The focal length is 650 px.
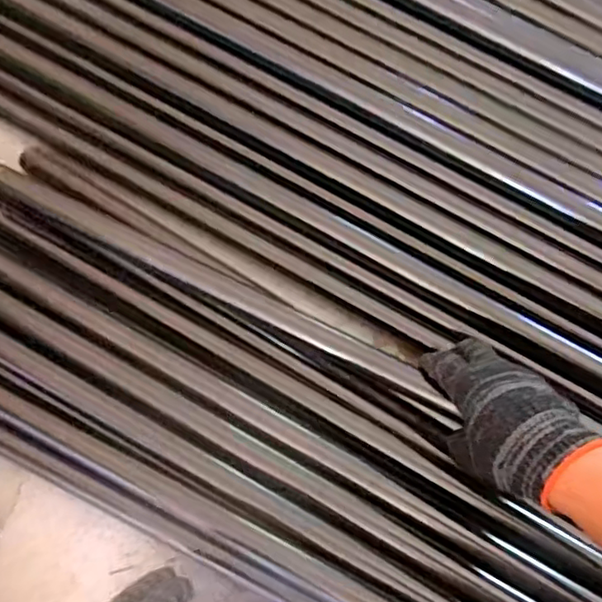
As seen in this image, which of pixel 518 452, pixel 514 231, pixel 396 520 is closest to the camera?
pixel 518 452

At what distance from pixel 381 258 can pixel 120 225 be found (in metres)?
0.219

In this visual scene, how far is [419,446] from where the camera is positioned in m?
0.480

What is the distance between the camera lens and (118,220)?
0.574 metres

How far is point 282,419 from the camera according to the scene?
0.481m

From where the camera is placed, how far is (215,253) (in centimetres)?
58.0

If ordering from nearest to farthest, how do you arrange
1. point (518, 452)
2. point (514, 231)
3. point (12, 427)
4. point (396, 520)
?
point (518, 452) < point (396, 520) < point (12, 427) < point (514, 231)

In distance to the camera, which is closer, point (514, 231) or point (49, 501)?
point (49, 501)

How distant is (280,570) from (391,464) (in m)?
0.110

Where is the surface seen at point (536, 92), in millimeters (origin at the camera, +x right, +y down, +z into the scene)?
(211, -184, 589)

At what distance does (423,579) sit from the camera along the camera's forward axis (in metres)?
0.423

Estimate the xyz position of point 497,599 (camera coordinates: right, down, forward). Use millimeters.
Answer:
(136, 207, 417)

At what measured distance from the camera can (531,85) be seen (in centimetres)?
59.0

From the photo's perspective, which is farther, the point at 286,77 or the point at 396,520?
the point at 286,77

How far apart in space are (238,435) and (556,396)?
227 millimetres

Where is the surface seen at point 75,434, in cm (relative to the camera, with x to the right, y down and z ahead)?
(-16.2, 9.8, 48.0)

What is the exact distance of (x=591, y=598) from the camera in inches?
16.24

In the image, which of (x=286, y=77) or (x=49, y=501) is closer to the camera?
(x=49, y=501)

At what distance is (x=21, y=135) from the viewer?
2.027 feet

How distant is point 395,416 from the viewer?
0.501 metres

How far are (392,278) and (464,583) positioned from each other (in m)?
0.255

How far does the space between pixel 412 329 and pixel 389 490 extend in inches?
5.70

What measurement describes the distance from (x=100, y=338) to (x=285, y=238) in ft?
0.581
